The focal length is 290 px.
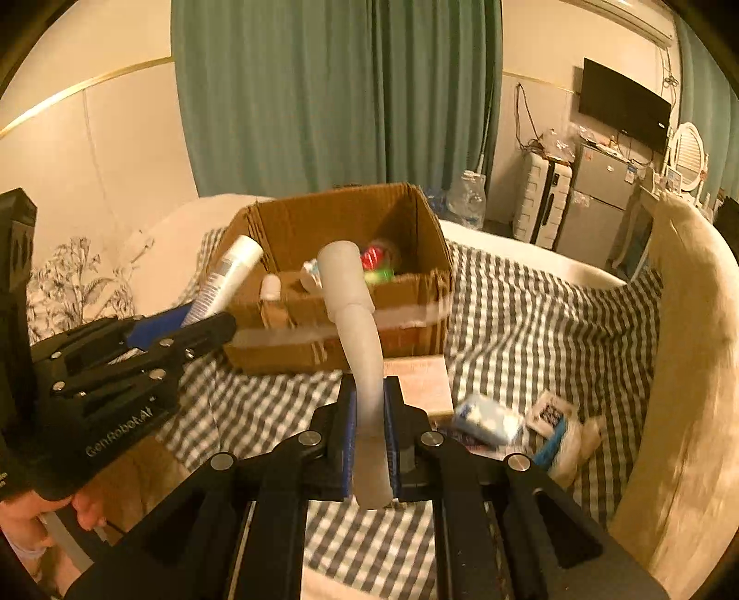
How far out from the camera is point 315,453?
0.237ft

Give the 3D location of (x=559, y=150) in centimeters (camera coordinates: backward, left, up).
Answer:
(-118.0, -109.3, 91.6)

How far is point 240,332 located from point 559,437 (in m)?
0.346

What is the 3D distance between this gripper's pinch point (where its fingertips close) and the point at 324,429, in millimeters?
49

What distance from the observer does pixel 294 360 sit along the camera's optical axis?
31.7 cm

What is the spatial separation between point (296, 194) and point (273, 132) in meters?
0.382

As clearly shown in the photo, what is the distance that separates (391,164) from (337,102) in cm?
74.3

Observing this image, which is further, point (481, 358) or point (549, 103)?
point (549, 103)

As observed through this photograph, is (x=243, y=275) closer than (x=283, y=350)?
Yes

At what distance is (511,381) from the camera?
33.1 cm

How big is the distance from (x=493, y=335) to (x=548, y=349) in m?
0.097

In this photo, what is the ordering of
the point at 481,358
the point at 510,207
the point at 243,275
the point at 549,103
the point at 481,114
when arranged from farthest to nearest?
the point at 510,207, the point at 481,114, the point at 549,103, the point at 481,358, the point at 243,275

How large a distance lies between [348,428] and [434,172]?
2.283 m

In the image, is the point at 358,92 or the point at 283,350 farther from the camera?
the point at 358,92

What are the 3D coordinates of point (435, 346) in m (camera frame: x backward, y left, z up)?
(-0.340, -0.081, -0.046)

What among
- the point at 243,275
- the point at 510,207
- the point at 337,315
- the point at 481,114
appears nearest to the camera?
the point at 337,315

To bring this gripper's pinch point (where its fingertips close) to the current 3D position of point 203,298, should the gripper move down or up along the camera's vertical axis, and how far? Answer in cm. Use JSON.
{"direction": "up", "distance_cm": 4.3}

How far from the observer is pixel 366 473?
10.5cm

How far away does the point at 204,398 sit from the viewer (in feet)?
0.951

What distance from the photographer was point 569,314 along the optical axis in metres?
0.368

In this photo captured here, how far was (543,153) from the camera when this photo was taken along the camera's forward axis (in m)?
1.234

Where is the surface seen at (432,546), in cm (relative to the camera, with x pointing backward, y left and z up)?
(-20.2, -6.1, -23.2)

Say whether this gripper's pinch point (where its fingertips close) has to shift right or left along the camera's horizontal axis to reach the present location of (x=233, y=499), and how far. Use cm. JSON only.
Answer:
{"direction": "left", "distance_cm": 3.7}

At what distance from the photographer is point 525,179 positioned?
140.7 cm

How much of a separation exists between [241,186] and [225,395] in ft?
3.398

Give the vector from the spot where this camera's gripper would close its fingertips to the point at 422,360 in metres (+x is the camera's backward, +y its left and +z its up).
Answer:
(-0.195, -0.061, -0.023)

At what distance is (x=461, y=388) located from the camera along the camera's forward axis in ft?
1.073
